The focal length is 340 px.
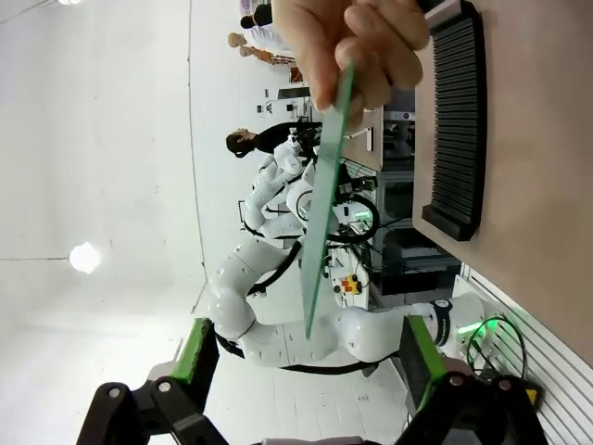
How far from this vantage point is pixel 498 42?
1.484 feet

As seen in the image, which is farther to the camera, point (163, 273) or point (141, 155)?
point (163, 273)

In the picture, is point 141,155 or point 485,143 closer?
point 485,143

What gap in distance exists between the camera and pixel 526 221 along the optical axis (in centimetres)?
45.6

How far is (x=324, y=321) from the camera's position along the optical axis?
2.691 feet

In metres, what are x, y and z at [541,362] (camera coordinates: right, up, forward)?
(0.531, -0.288, 0.546)

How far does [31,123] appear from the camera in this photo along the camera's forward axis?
4184 millimetres

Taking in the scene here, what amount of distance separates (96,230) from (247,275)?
5202 mm

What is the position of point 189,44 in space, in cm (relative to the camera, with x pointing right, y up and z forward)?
(-167.3, 285.9, 438.9)

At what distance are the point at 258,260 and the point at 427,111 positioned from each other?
0.589m

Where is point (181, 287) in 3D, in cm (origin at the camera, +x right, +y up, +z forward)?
(-190.8, -93.1, 515.8)

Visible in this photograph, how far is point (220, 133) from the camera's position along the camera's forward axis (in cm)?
484.4

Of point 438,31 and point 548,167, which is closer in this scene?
point 548,167

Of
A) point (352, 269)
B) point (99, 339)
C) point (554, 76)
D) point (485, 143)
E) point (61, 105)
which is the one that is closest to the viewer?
point (554, 76)

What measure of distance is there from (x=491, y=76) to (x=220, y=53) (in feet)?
16.165

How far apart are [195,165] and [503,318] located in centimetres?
486.7

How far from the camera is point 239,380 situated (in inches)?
125.28

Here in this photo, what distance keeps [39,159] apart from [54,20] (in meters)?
2.507

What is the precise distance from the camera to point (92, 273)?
16.658 ft

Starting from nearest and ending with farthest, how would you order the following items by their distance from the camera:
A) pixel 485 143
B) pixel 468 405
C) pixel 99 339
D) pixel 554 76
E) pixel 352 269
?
pixel 468 405 → pixel 554 76 → pixel 485 143 → pixel 352 269 → pixel 99 339

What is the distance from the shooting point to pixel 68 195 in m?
4.656

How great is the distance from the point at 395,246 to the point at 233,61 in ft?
13.194

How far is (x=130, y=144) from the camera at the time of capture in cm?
465.9
